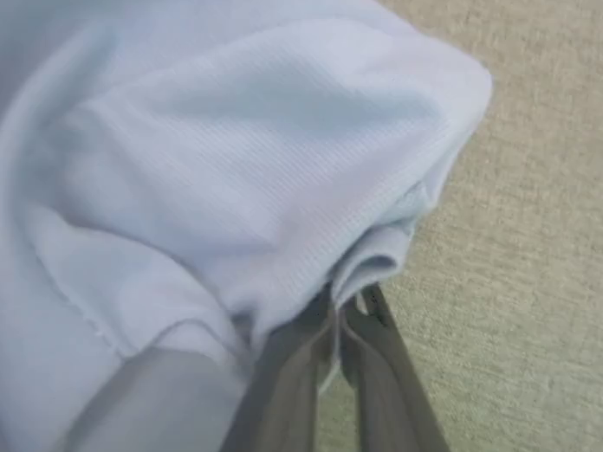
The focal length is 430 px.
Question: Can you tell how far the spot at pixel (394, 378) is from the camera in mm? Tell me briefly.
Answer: Roughly 68 millimetres from the viewpoint.

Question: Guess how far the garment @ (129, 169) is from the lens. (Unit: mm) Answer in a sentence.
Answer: It's 111 millimetres away.

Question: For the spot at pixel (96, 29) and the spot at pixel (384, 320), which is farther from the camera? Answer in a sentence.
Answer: I'd go with the spot at pixel (96, 29).

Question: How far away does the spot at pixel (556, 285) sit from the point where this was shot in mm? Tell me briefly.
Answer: 112 millimetres, roughly.

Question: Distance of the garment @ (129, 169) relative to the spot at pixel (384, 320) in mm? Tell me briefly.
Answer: Roughly 74 millimetres in a straight line.

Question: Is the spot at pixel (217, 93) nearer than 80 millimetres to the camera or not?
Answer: no

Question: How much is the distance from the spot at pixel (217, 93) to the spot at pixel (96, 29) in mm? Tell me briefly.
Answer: Straight line: 43 millimetres.

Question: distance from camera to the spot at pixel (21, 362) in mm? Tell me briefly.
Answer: About 99 millimetres.

